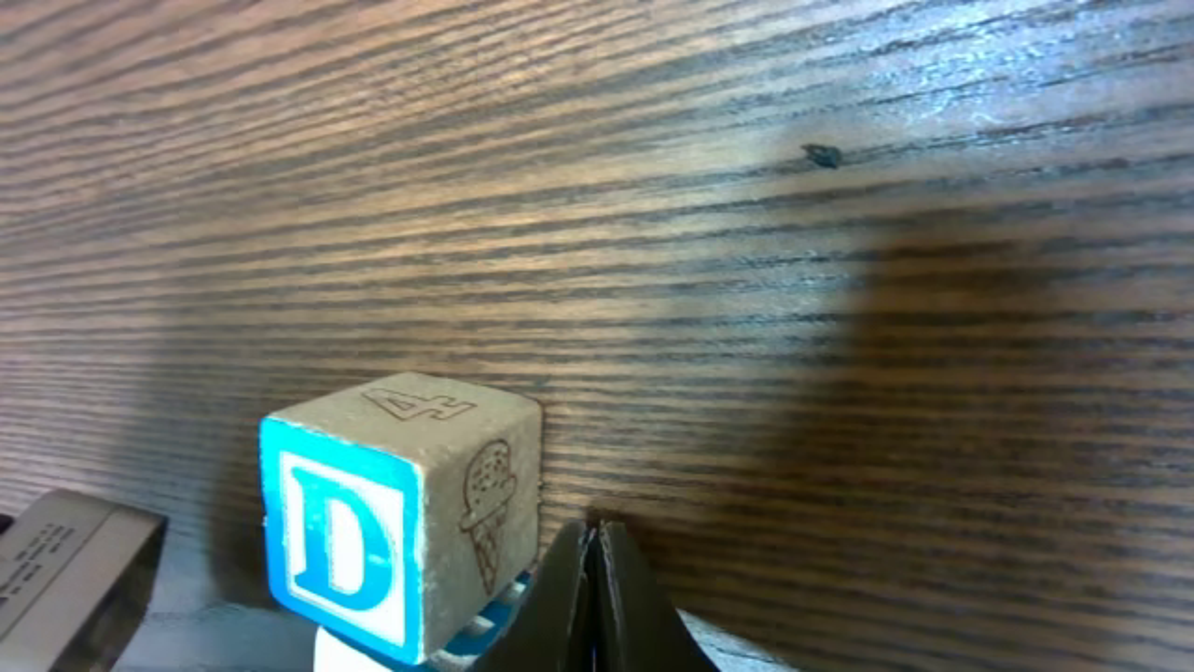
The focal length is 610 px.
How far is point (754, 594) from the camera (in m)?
0.09
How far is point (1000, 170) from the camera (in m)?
0.07
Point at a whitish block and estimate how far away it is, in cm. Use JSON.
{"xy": [400, 460], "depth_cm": 7.6}
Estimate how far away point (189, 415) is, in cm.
14.5
